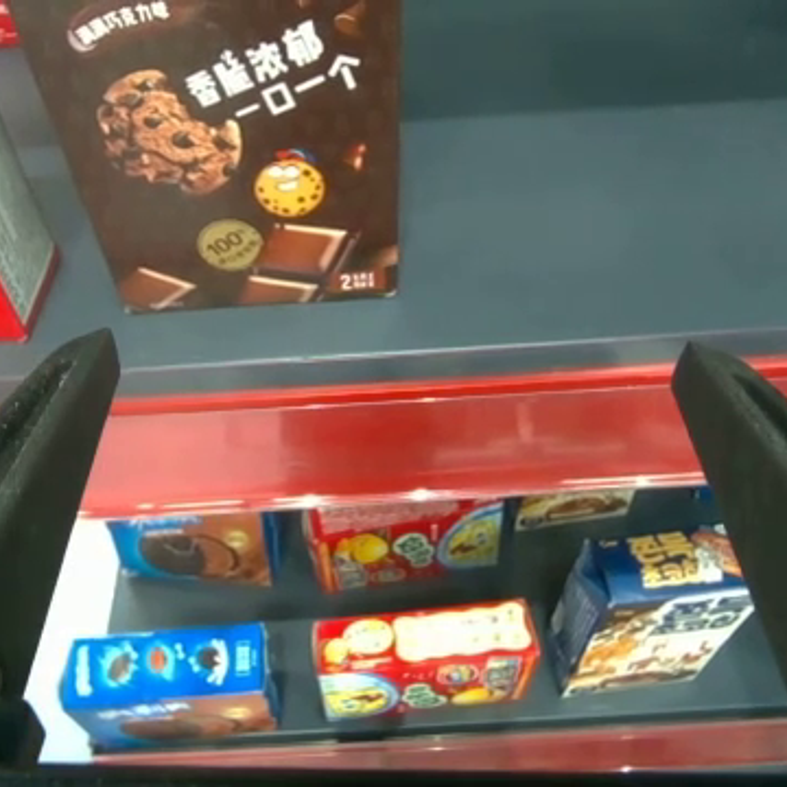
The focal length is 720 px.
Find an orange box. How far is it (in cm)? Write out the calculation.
Position in the image: (423, 659)
Edges: (318, 672), (539, 647)
Size in the image = √((539 - 318)² + (672 - 647)²) = 222 px
Actual size ≈ 14.0 cm
Distance from the camera = focal length · actual size / size in the image = 720 · 14.0 / 222 = 45.4 cm
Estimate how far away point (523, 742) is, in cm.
49.1
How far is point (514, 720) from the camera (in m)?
0.490
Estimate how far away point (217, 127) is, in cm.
18.1
